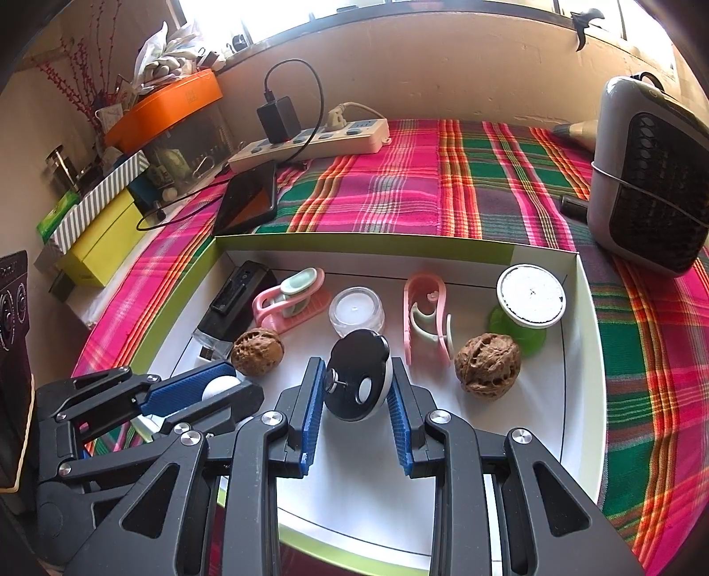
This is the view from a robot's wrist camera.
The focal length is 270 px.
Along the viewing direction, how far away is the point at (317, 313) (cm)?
The point at (317, 313) lies at roughly 16.2cm from the camera.
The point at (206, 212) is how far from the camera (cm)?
The z-distance from the camera to the point at (206, 212) is 31.6cm.
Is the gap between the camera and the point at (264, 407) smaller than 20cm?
yes
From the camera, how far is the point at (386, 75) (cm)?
The point at (386, 75) sits 33.7cm from the camera.
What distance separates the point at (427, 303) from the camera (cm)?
The distance from the camera to the point at (427, 303) is 13.1cm.
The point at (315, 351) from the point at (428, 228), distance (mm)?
The point at (428, 228) lies at a distance from the point at (315, 351) of about 118mm.
